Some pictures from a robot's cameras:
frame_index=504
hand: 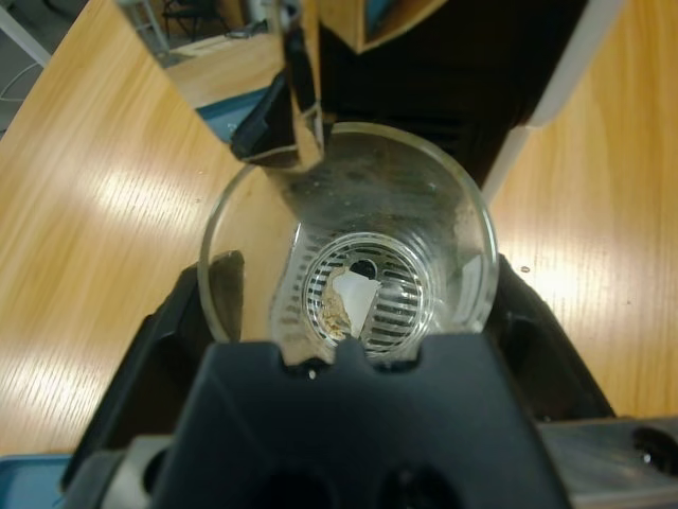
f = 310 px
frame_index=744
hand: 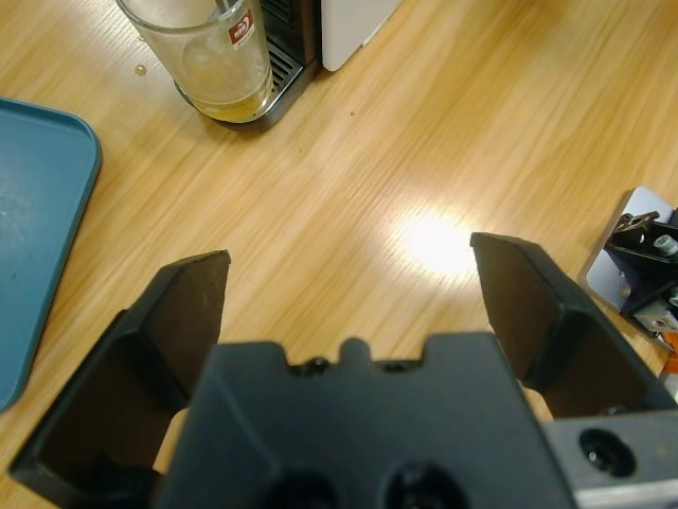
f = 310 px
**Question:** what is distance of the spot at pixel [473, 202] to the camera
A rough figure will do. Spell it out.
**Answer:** twenty-seven centimetres

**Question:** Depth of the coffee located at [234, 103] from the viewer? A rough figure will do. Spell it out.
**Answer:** twenty-two centimetres

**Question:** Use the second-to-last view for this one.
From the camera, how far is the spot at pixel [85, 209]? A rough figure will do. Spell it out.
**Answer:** twenty-four centimetres

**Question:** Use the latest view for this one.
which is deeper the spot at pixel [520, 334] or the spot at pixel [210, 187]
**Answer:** the spot at pixel [210, 187]

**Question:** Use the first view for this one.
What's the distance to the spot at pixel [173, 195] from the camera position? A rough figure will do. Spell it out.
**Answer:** twenty-three centimetres

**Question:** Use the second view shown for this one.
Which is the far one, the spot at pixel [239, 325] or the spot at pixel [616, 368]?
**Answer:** the spot at pixel [239, 325]

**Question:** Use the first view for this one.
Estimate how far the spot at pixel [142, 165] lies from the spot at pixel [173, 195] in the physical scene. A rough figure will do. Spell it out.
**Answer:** four centimetres

